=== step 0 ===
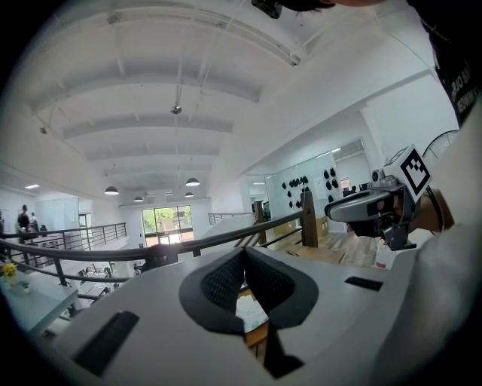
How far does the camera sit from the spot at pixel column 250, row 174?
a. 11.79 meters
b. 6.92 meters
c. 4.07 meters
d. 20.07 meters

c

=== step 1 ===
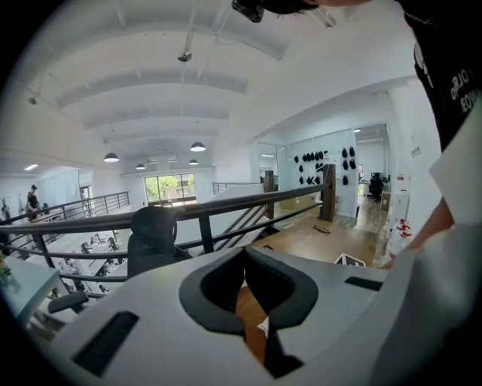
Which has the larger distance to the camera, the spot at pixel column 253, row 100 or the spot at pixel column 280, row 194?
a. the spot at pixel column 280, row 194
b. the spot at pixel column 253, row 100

b

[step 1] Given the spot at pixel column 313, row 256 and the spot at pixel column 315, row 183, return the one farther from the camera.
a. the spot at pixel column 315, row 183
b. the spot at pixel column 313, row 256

a

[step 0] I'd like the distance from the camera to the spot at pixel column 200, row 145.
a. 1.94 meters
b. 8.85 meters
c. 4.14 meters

c

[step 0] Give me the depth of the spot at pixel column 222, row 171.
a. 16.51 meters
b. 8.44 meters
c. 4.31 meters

c

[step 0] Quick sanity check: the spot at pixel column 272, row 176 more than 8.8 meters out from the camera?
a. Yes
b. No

b

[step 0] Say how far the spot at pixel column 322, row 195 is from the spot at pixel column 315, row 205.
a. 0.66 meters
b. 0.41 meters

b

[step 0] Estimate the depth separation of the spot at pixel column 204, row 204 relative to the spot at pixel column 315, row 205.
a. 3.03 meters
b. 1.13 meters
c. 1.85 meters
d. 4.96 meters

a

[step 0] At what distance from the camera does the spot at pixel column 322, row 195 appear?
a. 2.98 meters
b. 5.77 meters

a

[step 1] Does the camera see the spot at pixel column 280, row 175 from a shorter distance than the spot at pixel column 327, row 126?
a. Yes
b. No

b

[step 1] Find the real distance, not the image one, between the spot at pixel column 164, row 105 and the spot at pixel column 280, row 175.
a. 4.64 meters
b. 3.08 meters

a

